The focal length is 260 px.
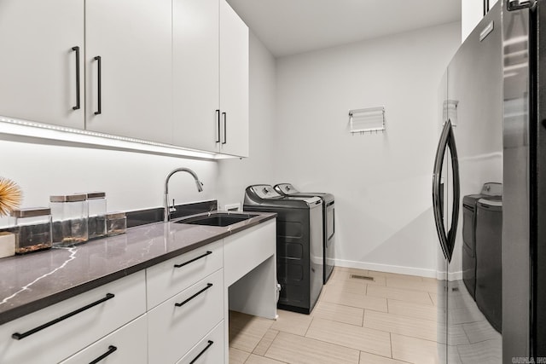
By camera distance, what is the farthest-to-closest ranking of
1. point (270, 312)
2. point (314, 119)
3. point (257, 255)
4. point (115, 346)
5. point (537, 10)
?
point (314, 119) > point (270, 312) > point (257, 255) > point (115, 346) > point (537, 10)

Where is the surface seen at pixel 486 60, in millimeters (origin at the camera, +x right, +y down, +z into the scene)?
(662, -375, 804)

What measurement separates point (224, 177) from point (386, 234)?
79.2 inches

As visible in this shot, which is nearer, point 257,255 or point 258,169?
point 257,255

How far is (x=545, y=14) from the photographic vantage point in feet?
2.04

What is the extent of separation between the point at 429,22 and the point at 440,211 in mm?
2633

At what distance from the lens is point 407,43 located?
116 inches

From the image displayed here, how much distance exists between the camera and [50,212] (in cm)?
104

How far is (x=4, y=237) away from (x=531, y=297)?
1.60 metres

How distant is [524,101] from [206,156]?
76.2 inches

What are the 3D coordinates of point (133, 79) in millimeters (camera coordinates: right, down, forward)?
(-635, -466, 1181)

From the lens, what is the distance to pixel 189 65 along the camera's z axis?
5.03 feet

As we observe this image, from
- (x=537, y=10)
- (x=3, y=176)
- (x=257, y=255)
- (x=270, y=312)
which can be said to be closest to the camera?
(x=537, y=10)

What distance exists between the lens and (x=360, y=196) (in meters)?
3.18

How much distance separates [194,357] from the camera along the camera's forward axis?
3.72 feet

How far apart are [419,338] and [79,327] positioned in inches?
81.0

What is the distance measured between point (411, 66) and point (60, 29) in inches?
125

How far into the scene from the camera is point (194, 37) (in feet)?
5.16

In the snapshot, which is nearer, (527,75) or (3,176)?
(527,75)

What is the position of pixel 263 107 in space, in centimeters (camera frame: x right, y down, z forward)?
(-12, -92, 322)

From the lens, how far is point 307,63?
343 centimetres

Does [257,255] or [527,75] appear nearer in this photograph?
[527,75]

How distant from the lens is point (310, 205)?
7.22 feet
